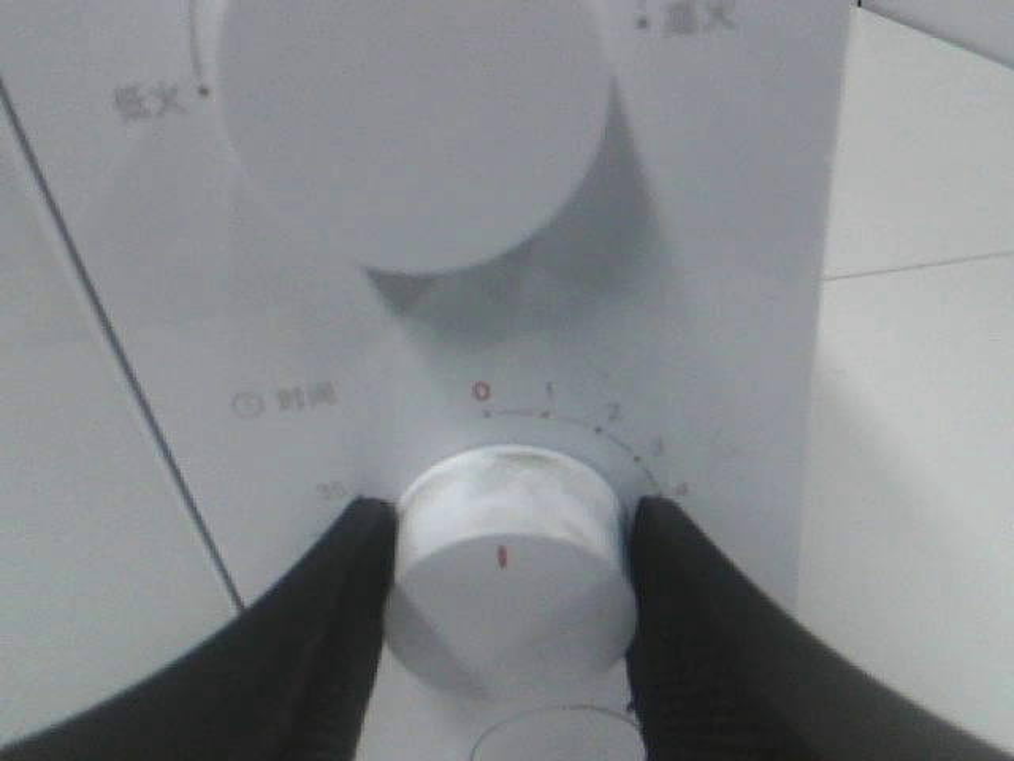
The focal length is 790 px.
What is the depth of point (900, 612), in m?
0.202
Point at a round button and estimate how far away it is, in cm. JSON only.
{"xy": [414, 135], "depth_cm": 6.9}
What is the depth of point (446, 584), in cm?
9.7
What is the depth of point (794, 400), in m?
0.112
